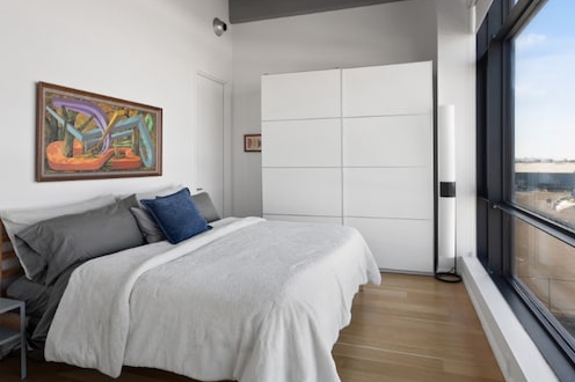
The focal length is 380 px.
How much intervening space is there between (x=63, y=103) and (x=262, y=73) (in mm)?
2733

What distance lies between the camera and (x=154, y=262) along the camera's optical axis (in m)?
2.05

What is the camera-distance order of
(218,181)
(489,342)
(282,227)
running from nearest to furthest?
(489,342) < (282,227) < (218,181)

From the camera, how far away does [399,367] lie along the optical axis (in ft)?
6.98

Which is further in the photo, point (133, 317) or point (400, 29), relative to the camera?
point (400, 29)

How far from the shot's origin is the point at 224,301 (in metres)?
1.69

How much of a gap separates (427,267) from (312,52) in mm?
2901

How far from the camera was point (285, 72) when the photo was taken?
4.89 meters

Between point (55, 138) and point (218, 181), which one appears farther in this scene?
point (218, 181)

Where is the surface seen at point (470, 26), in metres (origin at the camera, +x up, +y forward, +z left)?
(1.62, 3.68, -1.80)

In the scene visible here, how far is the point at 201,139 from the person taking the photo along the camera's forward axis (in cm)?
447

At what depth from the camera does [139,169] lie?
11.3 feet

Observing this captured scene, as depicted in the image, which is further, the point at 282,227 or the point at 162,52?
the point at 162,52

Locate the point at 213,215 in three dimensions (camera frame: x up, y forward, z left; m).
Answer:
(-0.23, 3.52, 0.67)

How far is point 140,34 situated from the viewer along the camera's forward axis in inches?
136

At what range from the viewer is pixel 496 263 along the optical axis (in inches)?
129

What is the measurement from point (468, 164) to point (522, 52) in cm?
135

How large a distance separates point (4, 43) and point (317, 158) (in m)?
2.81

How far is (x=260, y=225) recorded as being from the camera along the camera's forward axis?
3.24 meters

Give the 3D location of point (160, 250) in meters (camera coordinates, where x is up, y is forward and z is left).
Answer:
(-0.37, 2.37, 0.78)

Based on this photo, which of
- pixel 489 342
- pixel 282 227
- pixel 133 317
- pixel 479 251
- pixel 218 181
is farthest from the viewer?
pixel 218 181

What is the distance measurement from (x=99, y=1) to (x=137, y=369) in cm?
272

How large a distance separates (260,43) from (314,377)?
4362 mm
